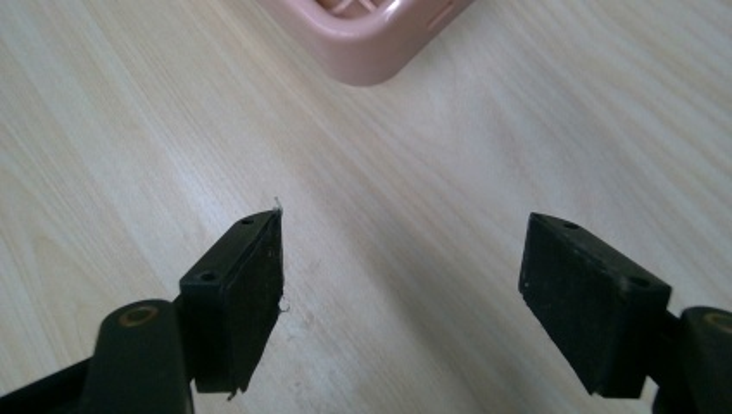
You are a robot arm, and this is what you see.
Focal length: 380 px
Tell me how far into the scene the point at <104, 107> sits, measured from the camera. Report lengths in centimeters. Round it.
about 17 centimeters
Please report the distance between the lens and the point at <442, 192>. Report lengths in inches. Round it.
about 6 inches
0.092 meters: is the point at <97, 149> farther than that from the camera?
yes
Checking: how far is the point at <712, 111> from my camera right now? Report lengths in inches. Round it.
about 5 inches
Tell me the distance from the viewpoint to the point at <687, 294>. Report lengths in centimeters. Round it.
about 13 centimeters
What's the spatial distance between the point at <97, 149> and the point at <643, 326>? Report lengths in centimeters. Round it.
about 20 centimeters
